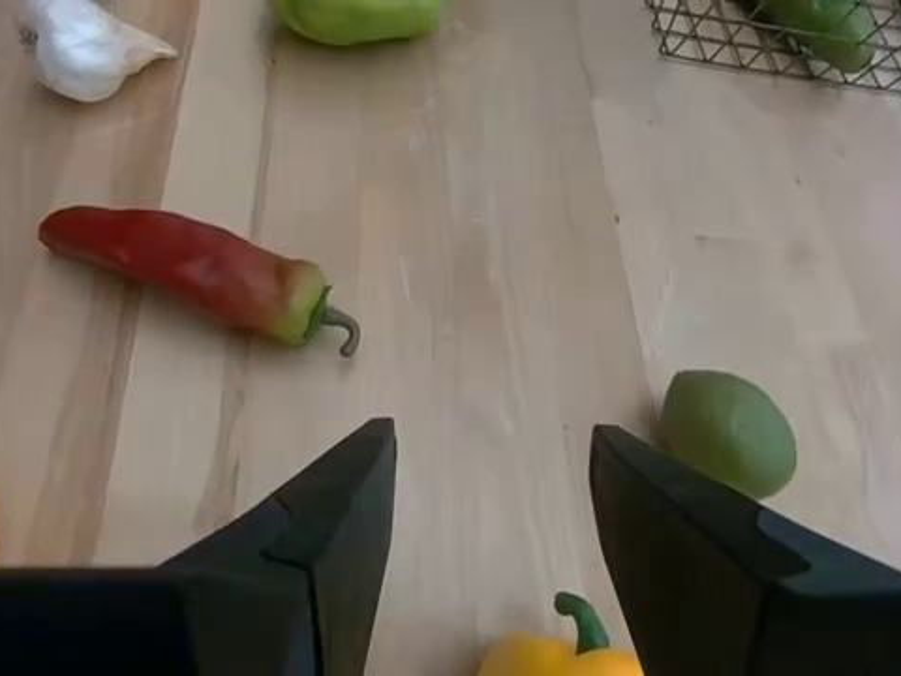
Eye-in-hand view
The lateral shift required before the jaws line up with the small green fruit near (x=725, y=425) is 10.4 cm right.
In the gripper's forward direction, the gap from the tips to the small green fruit near (x=725, y=425) measures 12.5 cm.
